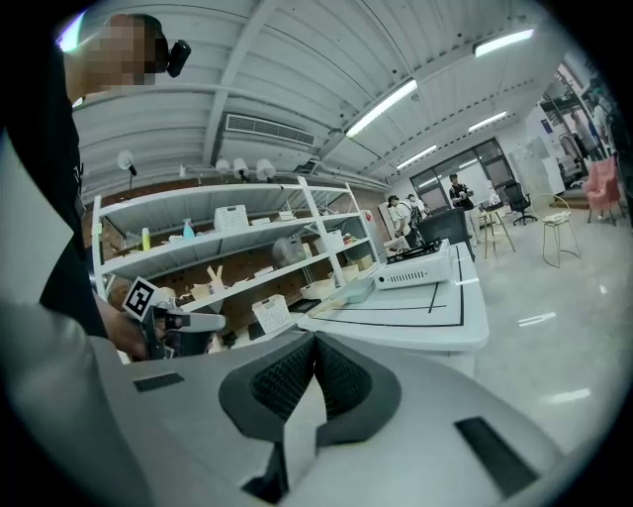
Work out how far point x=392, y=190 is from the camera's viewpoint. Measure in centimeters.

Maybe 505.2 cm.

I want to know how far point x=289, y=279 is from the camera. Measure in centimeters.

The camera is 199.9 cm from point x=289, y=279.

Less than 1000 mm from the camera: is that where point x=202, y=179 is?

No.

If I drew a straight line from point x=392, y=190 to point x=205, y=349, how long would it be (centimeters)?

Straight line: 632.5 cm.

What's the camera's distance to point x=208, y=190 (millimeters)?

Maybe 1018 mm.

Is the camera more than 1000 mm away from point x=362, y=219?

Yes.

